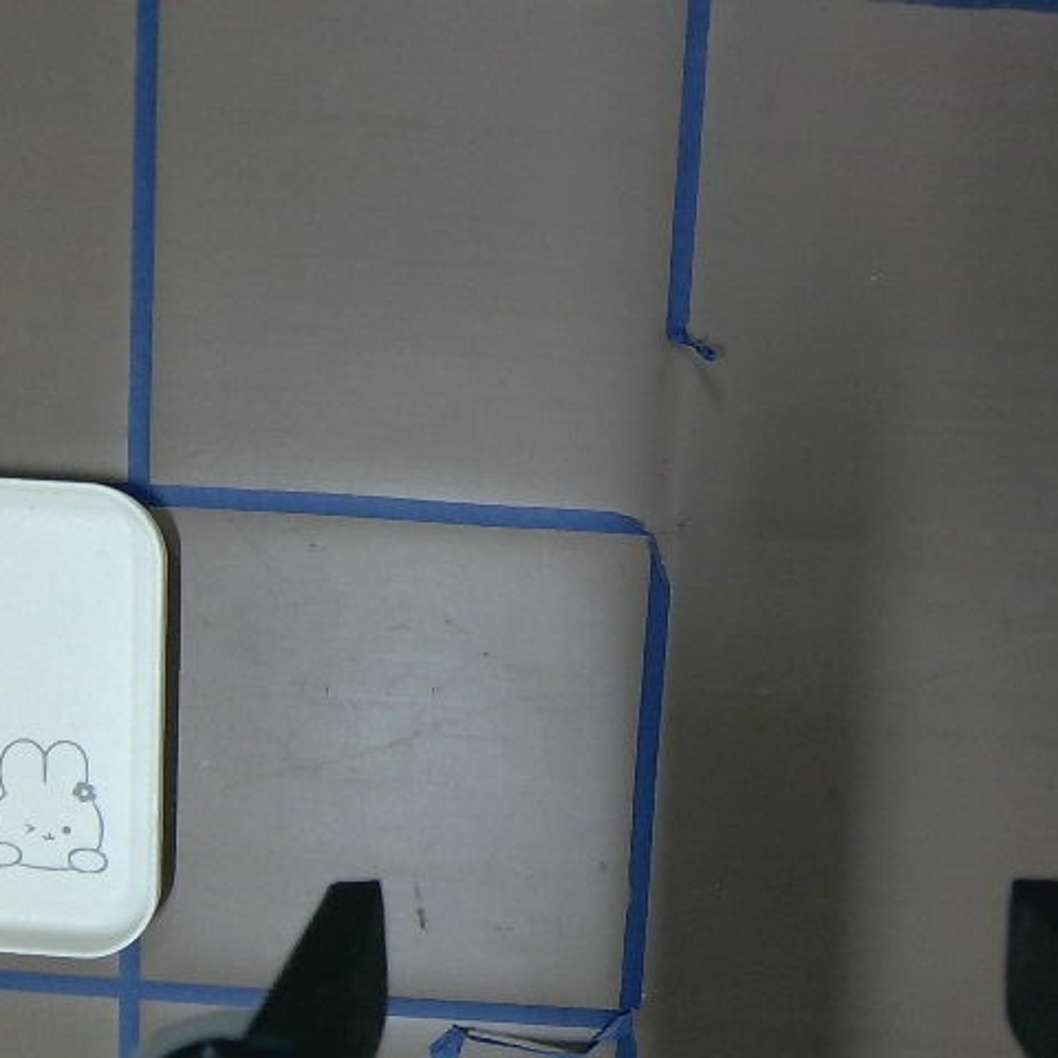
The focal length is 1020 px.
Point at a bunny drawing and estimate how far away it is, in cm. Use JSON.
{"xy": [45, 821], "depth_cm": 48.3}
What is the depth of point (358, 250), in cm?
45.8
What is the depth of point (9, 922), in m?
0.488
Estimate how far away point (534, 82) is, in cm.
45.0
